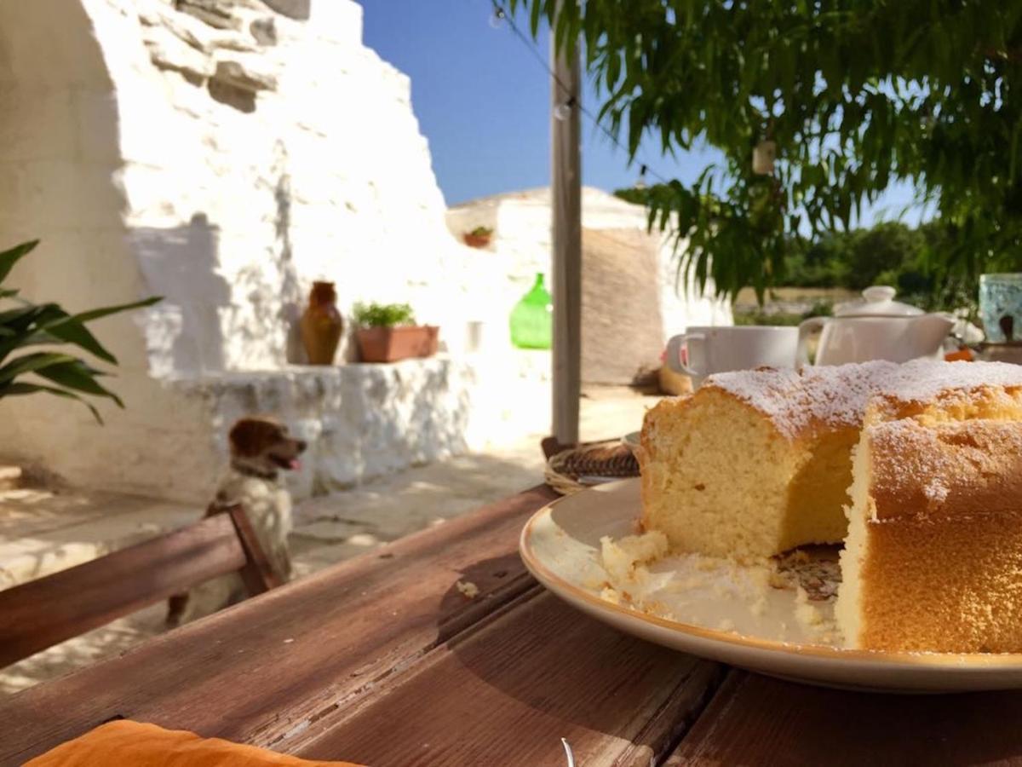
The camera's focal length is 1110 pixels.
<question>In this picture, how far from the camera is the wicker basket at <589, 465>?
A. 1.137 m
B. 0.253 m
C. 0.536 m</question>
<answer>A</answer>
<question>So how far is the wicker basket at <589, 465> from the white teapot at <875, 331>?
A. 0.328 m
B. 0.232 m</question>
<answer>A</answer>
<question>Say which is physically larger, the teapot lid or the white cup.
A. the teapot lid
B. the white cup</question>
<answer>B</answer>
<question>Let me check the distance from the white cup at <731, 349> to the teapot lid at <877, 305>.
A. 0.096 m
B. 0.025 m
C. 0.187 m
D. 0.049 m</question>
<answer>C</answer>
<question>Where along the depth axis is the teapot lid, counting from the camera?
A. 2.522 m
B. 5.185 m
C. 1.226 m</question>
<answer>C</answer>
